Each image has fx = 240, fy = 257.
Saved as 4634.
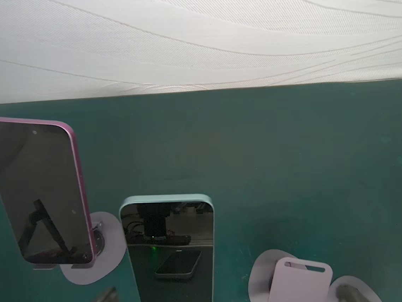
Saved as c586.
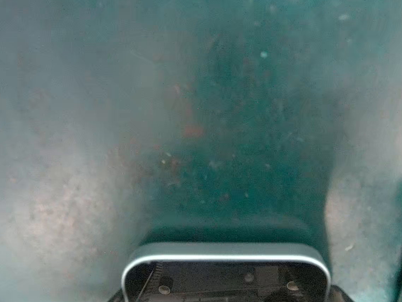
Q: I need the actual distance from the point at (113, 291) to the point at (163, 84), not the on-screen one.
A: 7.9 centimeters
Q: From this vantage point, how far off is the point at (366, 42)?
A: 6.2 centimeters
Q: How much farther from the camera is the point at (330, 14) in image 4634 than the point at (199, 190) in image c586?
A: 28.4 centimeters
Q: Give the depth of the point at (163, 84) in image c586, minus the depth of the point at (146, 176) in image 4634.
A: -30.6 centimeters
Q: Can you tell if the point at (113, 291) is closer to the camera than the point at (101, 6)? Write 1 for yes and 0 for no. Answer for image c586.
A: 0
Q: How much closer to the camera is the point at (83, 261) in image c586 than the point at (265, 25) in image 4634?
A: 28.0 centimeters
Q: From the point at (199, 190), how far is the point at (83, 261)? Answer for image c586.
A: 5.3 centimeters
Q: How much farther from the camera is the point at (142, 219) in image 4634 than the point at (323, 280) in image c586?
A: 10.4 centimeters
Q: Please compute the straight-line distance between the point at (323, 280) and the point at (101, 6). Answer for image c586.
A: 10.3 centimeters
